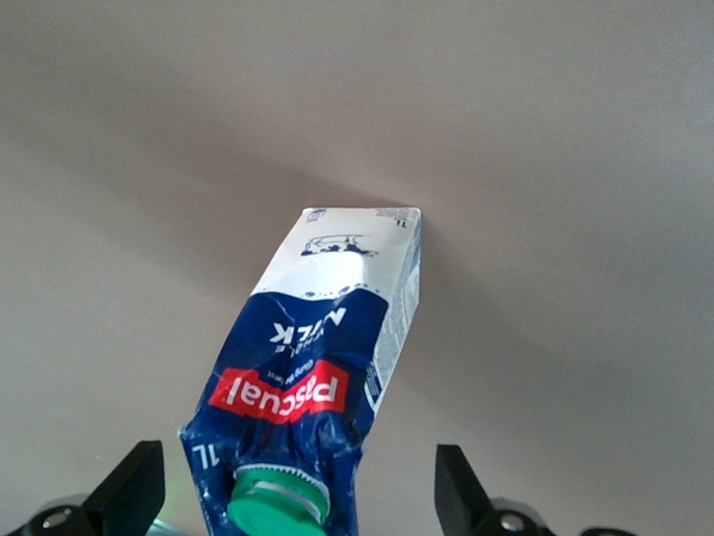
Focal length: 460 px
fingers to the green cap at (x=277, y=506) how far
1.4 in

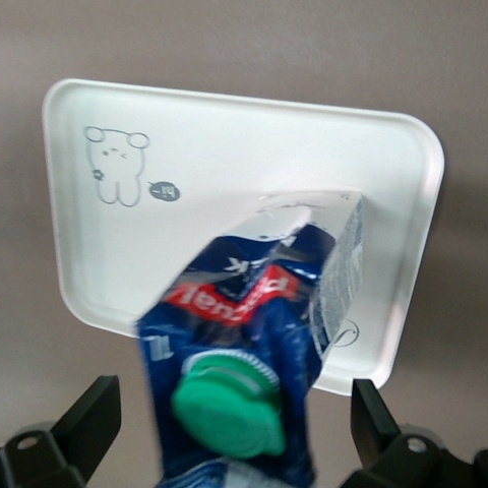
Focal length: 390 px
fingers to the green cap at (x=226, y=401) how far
2.1 in

